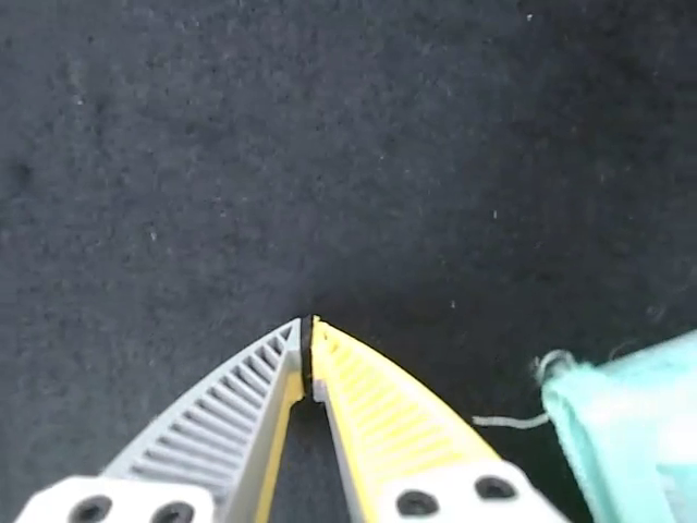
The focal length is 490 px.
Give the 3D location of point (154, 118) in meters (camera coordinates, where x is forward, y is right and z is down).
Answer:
(0.123, -0.045, -0.034)

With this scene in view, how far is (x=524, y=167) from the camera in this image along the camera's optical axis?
0.120 metres

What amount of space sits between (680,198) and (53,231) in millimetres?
153

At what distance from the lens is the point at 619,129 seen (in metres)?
0.119

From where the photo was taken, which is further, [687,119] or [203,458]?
[687,119]

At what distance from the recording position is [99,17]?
12.4 cm

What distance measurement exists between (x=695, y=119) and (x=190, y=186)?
0.123 meters

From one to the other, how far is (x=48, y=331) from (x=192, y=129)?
6.2cm

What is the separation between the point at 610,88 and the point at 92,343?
0.141m

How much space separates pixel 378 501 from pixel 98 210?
0.312 feet

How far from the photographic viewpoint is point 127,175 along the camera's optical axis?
123mm

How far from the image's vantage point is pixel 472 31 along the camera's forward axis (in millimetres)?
120

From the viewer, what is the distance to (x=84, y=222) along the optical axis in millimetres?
124

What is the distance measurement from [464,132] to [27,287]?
11.5 centimetres

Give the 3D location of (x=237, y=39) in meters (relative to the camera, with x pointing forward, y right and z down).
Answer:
(0.122, -0.024, -0.053)

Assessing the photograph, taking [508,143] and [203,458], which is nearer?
[203,458]

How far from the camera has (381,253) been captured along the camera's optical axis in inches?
4.78

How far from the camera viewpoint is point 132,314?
0.406 feet

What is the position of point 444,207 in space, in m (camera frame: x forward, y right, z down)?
(0.121, 0.026, -0.011)

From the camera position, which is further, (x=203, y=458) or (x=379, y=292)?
(x=379, y=292)

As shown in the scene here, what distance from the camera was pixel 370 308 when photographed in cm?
12.2
